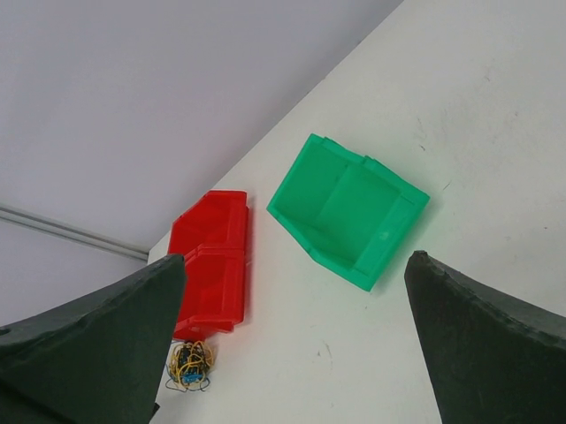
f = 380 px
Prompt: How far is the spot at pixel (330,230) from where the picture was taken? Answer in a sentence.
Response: Along the camera's viewing axis, the spot at pixel (330,230) is 51.7 cm out.

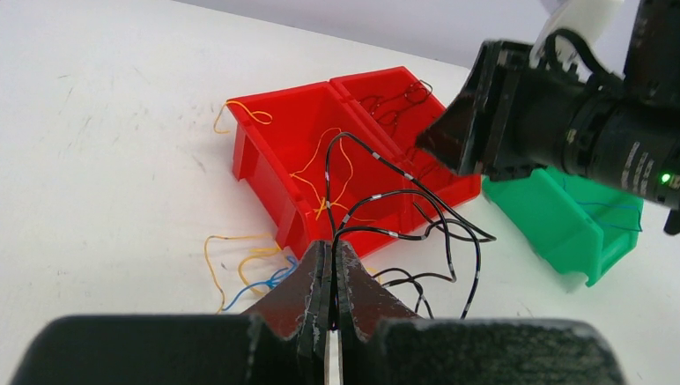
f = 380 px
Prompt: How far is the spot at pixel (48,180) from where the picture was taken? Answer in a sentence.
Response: Along the camera's viewing axis, the spot at pixel (48,180) is 34.1 cm out.

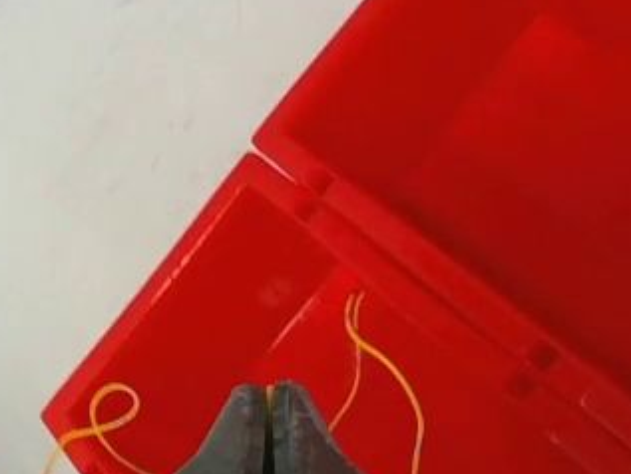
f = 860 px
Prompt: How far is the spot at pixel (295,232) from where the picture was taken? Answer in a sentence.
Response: Along the camera's viewing axis, the spot at pixel (295,232) is 31.0 cm out.

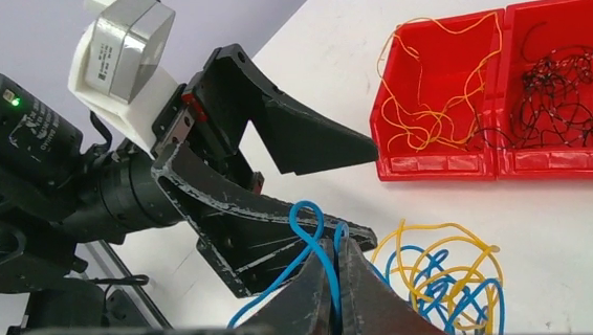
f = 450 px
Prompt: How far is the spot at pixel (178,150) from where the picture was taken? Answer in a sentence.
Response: Along the camera's viewing axis, the spot at pixel (178,150) is 22.1 cm out.

